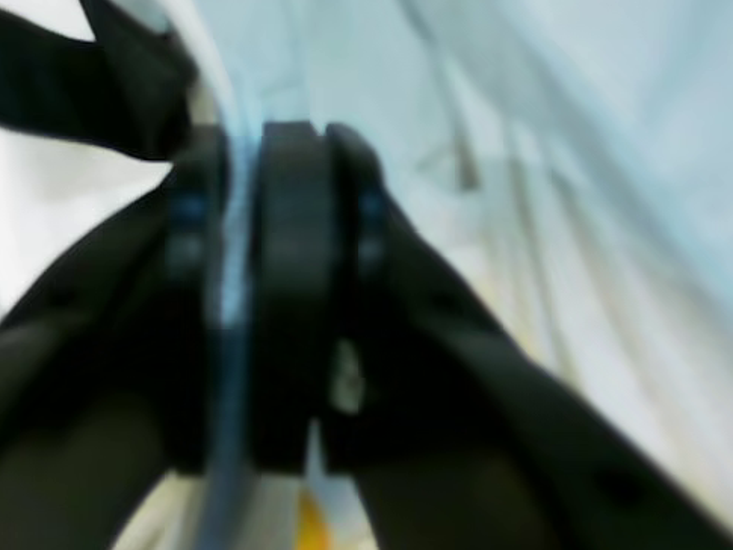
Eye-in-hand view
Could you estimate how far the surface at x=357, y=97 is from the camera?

~21.9 cm

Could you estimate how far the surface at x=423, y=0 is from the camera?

~21.4 cm

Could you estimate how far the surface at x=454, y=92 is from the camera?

~21.5 cm

